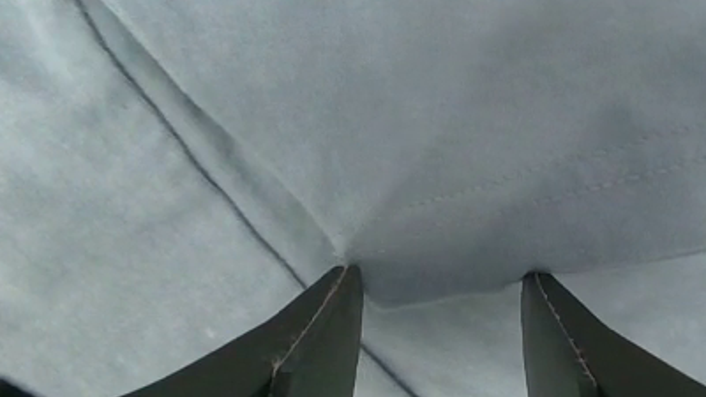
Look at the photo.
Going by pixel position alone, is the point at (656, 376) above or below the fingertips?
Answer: The point at (656, 376) appears below the fingertips in the photo.
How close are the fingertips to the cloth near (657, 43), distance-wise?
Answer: Measured from the fingertips, the cloth is 2.7 inches away.
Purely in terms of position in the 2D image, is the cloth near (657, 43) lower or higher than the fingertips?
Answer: The cloth near (657, 43) is higher in the 2D image.
